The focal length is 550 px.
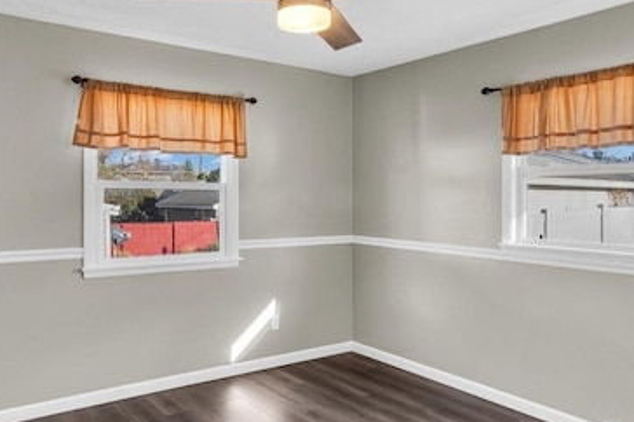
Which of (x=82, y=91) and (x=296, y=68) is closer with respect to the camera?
(x=82, y=91)

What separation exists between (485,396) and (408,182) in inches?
64.2

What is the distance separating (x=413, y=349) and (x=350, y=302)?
30.2 inches

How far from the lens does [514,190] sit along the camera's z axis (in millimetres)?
3723

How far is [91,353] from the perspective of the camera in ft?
11.6

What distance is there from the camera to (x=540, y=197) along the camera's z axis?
3.69 metres

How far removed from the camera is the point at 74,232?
11.3 feet

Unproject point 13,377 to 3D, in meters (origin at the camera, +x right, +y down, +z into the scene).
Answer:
(-1.83, 1.00, 3.23)

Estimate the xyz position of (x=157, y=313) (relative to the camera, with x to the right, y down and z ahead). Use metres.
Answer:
(-1.13, 0.71, 3.82)

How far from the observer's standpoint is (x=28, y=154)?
3255 mm

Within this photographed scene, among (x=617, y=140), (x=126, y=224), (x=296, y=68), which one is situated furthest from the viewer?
(x=296, y=68)

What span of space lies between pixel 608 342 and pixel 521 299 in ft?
1.83

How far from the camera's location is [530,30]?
358cm

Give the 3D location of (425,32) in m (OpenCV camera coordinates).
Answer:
(0.72, -1.20, 3.68)

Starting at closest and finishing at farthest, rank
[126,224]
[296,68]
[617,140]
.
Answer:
1. [617,140]
2. [126,224]
3. [296,68]

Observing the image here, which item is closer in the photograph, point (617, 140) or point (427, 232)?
point (617, 140)

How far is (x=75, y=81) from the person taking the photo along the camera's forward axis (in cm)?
336

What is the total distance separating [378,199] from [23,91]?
280cm

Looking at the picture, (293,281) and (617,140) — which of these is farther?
(293,281)

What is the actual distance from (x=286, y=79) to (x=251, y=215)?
116cm

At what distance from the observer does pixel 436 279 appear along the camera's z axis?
13.8 ft

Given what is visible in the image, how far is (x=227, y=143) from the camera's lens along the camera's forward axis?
400 cm

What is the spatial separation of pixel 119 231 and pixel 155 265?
0.35m
